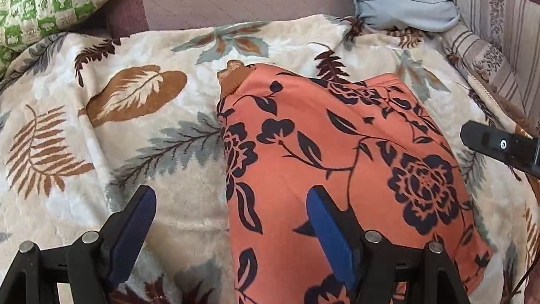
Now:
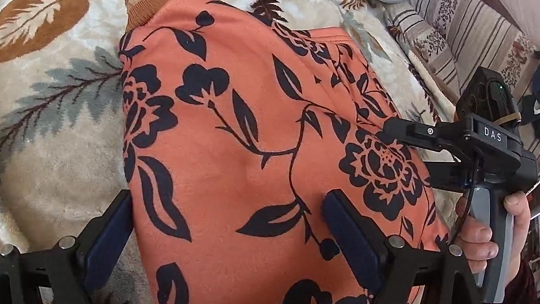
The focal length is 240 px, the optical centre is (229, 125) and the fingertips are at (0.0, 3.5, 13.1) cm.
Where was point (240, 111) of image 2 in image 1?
[304, 144]
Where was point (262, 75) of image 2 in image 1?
[320, 121]
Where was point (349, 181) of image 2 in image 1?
[394, 197]
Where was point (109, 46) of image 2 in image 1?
[208, 111]
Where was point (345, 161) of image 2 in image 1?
[392, 180]
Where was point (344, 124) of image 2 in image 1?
[392, 152]
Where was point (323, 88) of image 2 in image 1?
[374, 125]
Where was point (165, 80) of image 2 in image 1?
[250, 131]
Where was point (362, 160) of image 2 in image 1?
[405, 181]
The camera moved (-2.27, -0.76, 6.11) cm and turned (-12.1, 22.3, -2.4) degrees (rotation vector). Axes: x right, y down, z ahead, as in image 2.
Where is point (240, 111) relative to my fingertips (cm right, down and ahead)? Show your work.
Same point in image 1: (304, 144)
Lens distortion: too large to triangulate
Depth by eye ~ 11.5 cm
Right of the camera = (x - centre x) * depth / focal length = (240 - 229) * 11.5 / 240 = 0.5 cm
Down from the camera = (y - centre y) * depth / focal length = (111 - 125) * 11.5 / 240 = -0.7 cm
From the fingertips = (right, down, depth) - fingertips = (0.5, -0.7, 11.5) - (0.0, 3.5, 13.1) = (0.5, -4.2, -1.6) cm
Between the fingers? no
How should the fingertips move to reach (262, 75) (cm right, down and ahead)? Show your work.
Same point in image 1: (320, 121)
Lens distortion: too large to triangulate
Depth by eye ~ 13.1 cm
Right of the camera = (x - centre x) * depth / focal length = (262 - 229) * 13.1 / 240 = 1.8 cm
Down from the camera = (y - centre y) * depth / focal length = (75 - 125) * 13.1 / 240 = -2.7 cm
From the fingertips = (right, down, depth) - fingertips = (1.8, -2.7, 13.1) - (0.0, 3.5, 13.1) = (1.8, -6.2, 0.0) cm
Between the fingers? no
